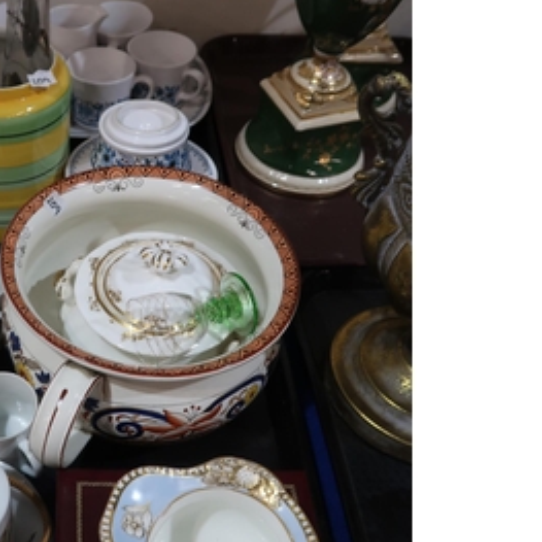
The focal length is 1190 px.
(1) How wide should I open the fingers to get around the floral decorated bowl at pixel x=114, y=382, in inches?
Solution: about 8.7 in
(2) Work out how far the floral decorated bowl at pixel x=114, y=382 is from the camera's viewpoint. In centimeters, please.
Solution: about 76.6 cm
